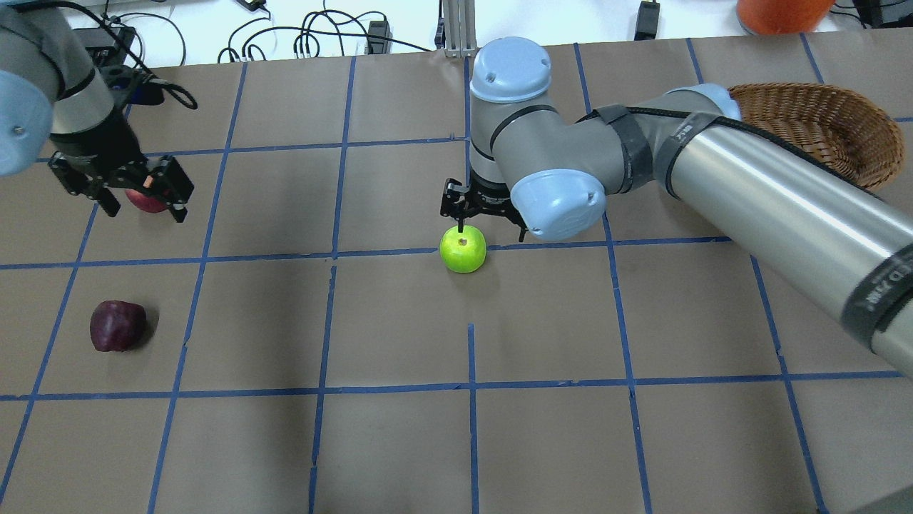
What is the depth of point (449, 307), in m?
0.840
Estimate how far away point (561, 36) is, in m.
1.180
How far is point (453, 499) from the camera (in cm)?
71.9
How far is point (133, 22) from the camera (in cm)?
129.7
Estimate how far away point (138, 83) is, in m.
0.571
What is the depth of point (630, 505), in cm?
70.2
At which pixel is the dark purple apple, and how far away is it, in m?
(116, 325), 0.790 m
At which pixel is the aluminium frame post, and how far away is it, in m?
(460, 38), 1.026 m
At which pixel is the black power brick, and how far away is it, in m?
(376, 46), 1.168 m
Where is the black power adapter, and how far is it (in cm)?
(647, 21), 115.7 cm
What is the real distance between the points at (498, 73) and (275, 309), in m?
0.591
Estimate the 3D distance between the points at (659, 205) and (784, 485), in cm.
46.8
